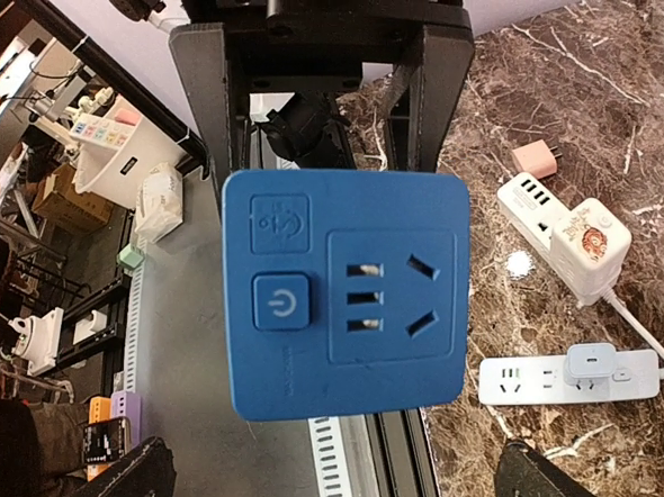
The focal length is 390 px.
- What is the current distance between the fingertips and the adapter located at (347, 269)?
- The adapter located at (347, 269) is 2.1 in away.
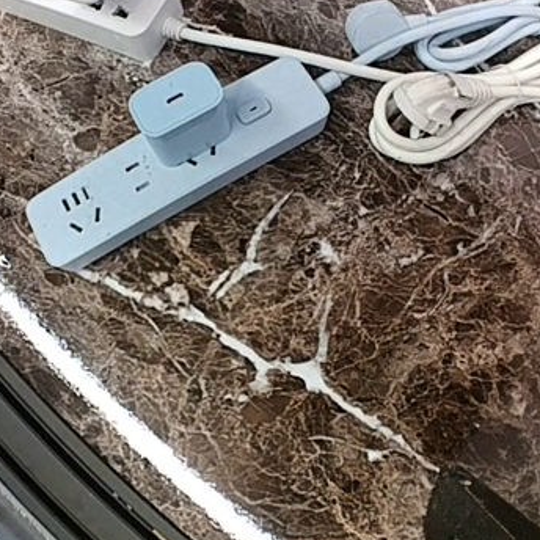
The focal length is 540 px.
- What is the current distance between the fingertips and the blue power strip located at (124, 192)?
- The blue power strip located at (124, 192) is 8.1 in away.
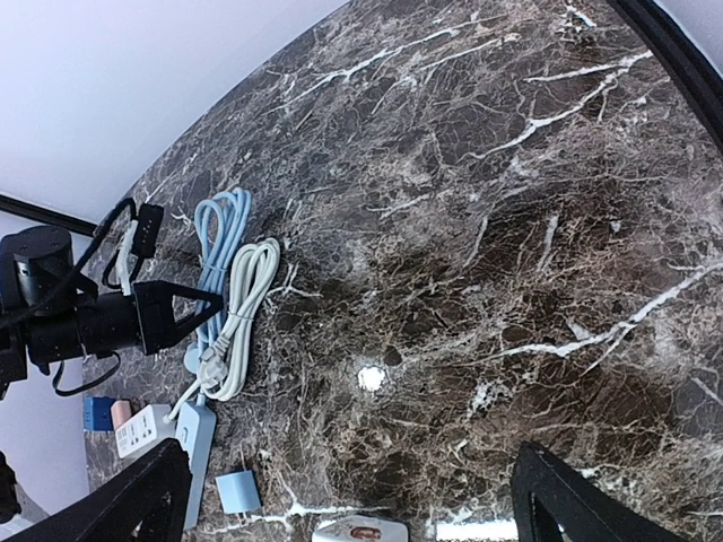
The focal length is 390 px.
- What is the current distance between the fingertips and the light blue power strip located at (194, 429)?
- The light blue power strip located at (194, 429) is 14.3 in away.
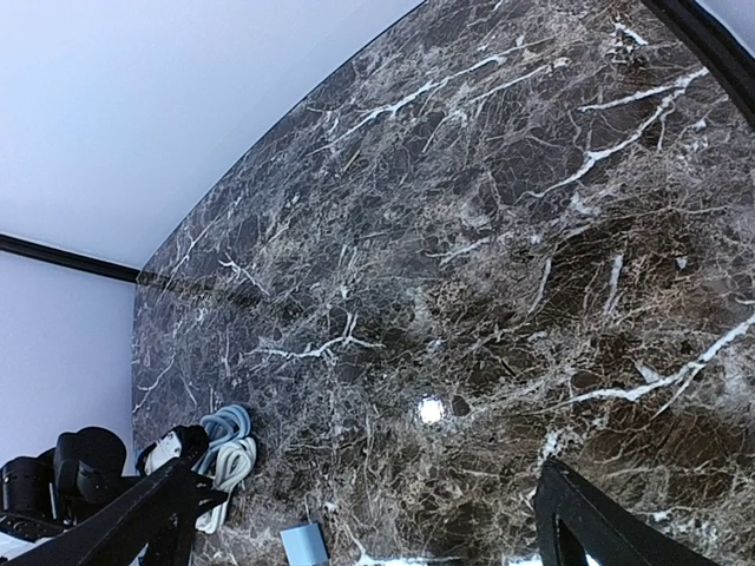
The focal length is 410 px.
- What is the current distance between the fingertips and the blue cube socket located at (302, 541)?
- The blue cube socket located at (302, 541) is 12.7 in away.
